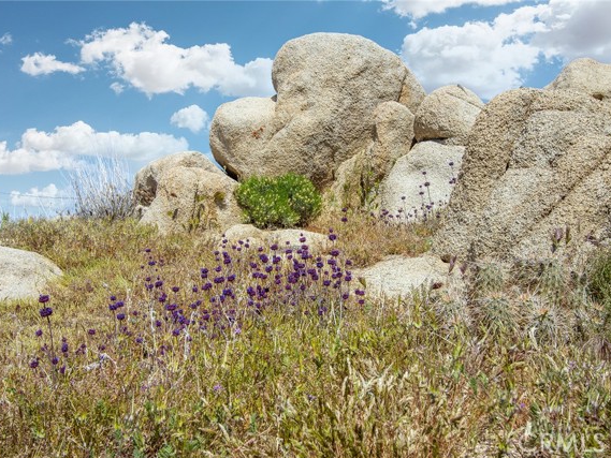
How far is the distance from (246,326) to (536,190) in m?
4.22

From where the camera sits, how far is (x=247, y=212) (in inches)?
518

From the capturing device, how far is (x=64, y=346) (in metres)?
4.17

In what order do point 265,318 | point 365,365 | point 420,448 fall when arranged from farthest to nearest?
point 265,318 > point 365,365 > point 420,448

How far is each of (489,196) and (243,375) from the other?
5.01m

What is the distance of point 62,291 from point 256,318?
3.95 metres

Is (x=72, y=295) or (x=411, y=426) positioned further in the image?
(x=72, y=295)

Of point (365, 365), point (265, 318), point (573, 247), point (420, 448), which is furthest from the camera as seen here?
point (573, 247)

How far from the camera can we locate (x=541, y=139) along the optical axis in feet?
25.0

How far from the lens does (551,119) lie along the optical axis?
7.66 metres

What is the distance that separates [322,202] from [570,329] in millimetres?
9936

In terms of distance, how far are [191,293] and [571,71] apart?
38.0ft

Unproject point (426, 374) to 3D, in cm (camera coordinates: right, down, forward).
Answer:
(69, 83, 354)

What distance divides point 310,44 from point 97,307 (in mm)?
10271

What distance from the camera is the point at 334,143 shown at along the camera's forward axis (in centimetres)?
1533

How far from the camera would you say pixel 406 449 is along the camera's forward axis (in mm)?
2805

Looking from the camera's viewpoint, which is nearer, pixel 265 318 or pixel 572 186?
pixel 265 318

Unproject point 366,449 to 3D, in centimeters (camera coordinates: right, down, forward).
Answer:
(27, 99, 279)

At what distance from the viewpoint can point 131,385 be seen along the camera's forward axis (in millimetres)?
3605

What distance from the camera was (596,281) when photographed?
582cm

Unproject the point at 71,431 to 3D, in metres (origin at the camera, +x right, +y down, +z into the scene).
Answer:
(-1.25, 1.08, 3.29)

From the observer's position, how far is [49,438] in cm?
323

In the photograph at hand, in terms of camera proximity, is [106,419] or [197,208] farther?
[197,208]
